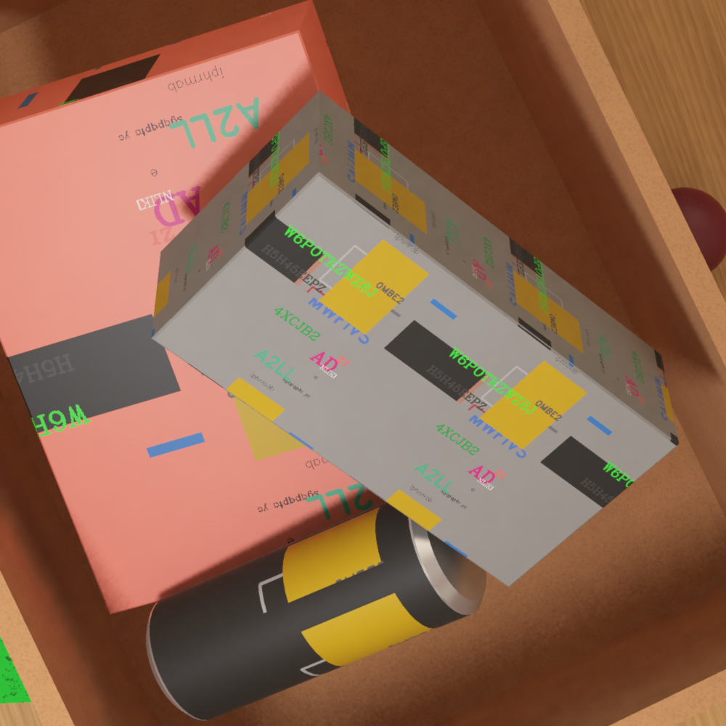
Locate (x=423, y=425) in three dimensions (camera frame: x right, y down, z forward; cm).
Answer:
(2.2, 2.3, 87.8)

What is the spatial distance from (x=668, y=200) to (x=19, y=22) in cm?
36.2

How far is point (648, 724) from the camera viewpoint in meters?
0.899

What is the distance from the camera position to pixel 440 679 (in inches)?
43.94

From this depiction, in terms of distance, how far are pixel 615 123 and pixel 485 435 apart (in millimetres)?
129

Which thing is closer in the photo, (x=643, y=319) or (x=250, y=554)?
(x=250, y=554)

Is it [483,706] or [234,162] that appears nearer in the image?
[234,162]

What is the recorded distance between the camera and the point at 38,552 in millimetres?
1005

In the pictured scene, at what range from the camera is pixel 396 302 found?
0.847m

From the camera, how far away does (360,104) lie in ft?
3.677

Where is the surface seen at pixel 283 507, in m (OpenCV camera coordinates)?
(-0.032, 0.059, 0.971)

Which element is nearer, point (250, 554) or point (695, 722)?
point (250, 554)

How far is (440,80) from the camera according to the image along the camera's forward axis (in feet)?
3.677

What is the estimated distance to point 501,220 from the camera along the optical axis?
112.0 centimetres

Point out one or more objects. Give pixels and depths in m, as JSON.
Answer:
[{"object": "box", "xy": [412, 343], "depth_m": 0.857}]

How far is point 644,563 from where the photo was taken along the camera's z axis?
43.97 inches

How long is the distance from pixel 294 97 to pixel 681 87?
0.276m

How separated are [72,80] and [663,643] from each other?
1.135ft
